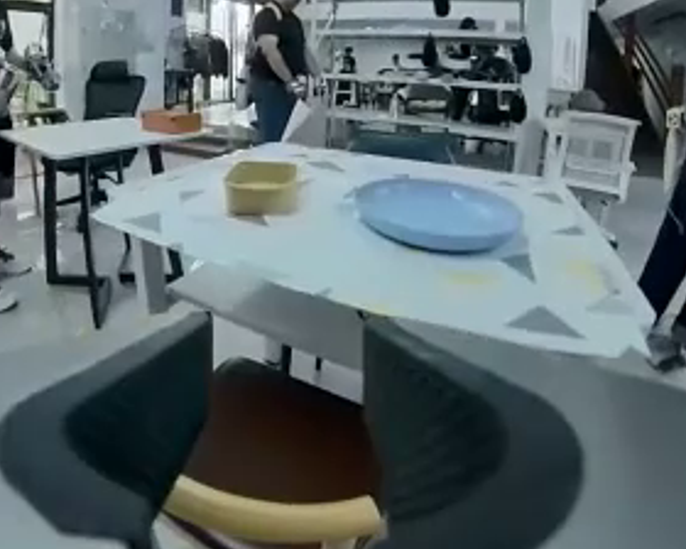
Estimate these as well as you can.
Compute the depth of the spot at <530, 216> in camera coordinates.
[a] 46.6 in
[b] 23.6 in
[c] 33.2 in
[b] 23.6 in
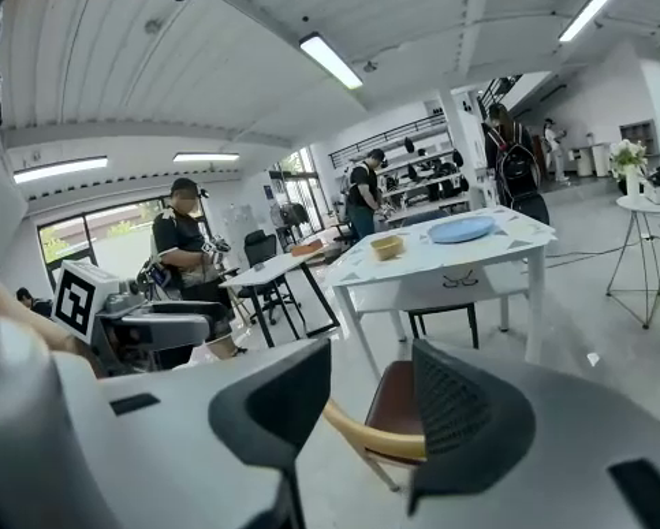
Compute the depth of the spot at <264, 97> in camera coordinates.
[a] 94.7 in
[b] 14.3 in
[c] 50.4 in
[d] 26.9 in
[a] 94.7 in
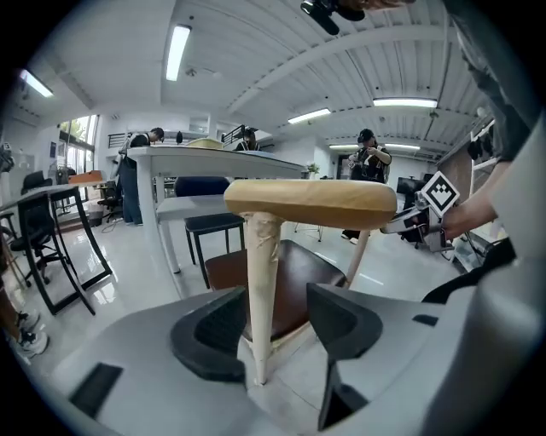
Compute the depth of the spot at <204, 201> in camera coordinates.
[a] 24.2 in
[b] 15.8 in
[a] 24.2 in
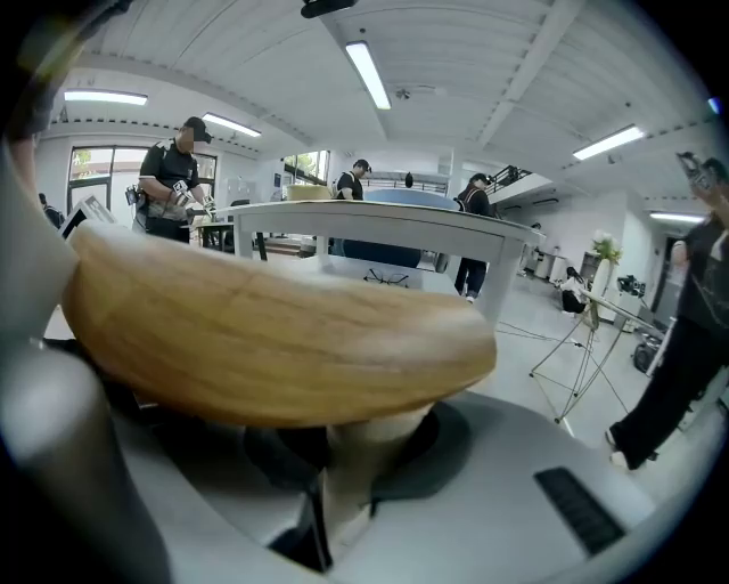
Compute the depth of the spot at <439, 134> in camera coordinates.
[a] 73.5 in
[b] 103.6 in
[b] 103.6 in
